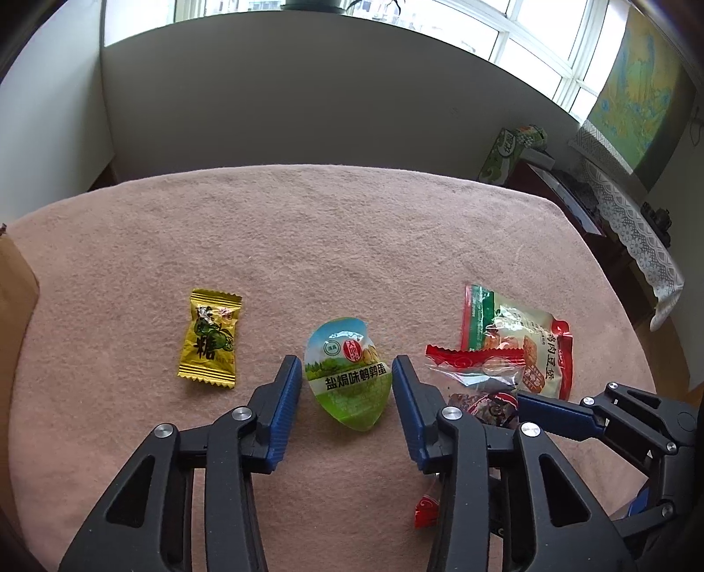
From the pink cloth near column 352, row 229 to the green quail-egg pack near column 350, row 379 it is 11.3 centimeters.
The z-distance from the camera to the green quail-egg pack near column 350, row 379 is 10.5 centimeters.
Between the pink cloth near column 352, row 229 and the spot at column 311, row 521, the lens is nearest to the spot at column 311, row 521.
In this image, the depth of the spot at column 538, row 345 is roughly 13.9 centimeters.
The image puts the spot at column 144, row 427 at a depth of 8.8 centimeters.
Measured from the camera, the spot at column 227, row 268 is 14.9 centimeters away.
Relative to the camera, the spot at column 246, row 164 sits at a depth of 59.8 centimeters.
